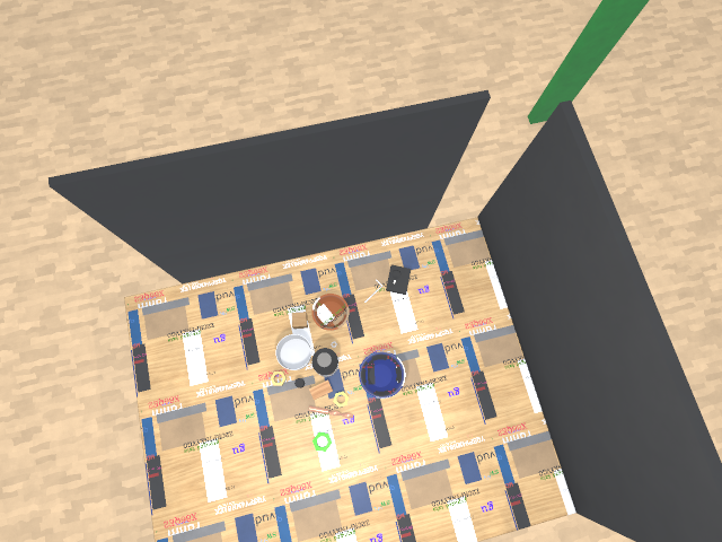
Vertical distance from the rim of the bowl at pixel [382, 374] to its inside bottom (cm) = 4.9
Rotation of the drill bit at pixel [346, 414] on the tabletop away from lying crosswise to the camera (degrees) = 10
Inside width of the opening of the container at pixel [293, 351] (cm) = 7.9
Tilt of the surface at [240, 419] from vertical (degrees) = 90
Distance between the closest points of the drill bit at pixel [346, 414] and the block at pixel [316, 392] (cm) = 1.4
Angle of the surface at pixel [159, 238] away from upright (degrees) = 0
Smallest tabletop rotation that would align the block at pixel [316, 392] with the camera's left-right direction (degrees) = 25
